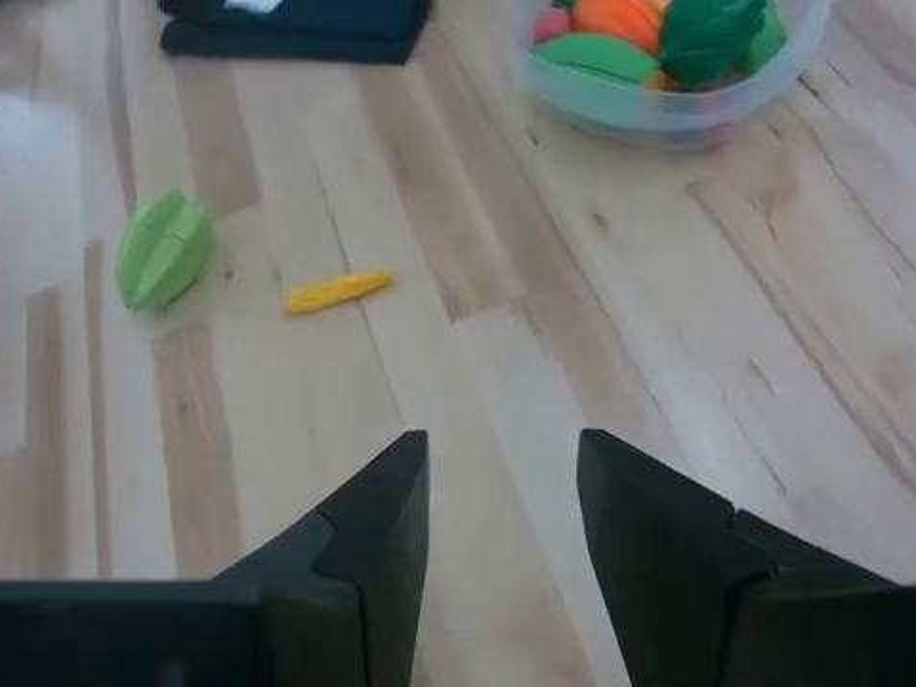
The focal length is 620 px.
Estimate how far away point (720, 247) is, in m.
0.34
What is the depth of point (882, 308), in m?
0.31
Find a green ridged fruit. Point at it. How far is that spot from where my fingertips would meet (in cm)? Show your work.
Where the fingertips would meet: pixel (508, 454), depth: about 10.9 cm
Green ridged fruit: pixel (170, 237), depth: about 37.9 cm
Forward = object depth - fingertip depth = 37.9 - 10.9 = 27.0 cm
Right of the fingertips: about -18.1 cm
Down from the fingertips: about -8.6 cm
Distance = sqrt(forward^2 + right^2 + down^2) = sqrt(27.0^2 + (-18.1)^2 + (-8.6)^2) = 33.6 cm
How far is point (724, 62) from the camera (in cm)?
32.9
